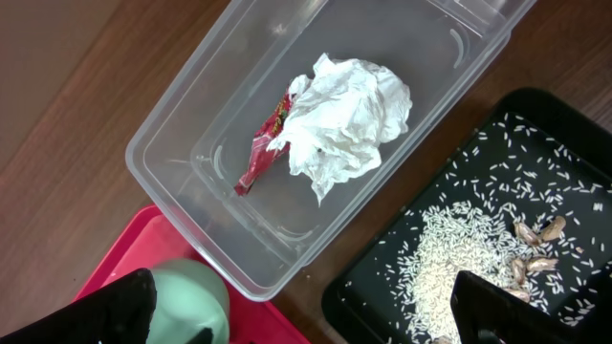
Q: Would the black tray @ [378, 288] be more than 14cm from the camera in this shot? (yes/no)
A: Yes
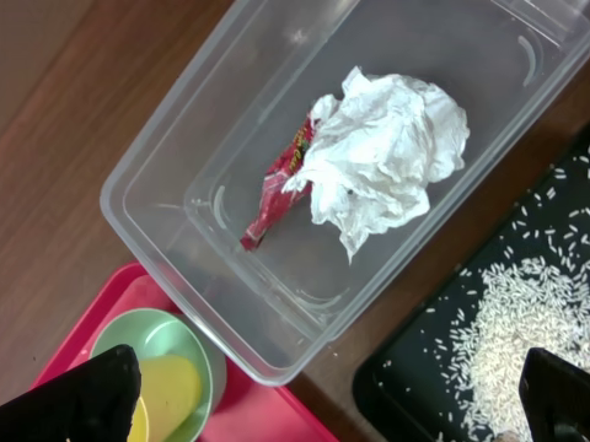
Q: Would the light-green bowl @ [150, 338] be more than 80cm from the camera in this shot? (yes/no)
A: No
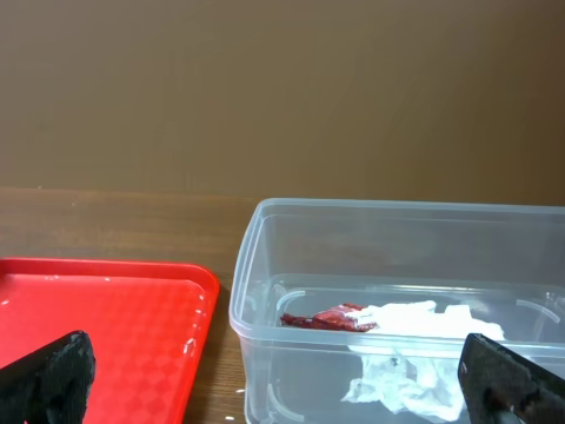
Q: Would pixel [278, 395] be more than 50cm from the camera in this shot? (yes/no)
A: No
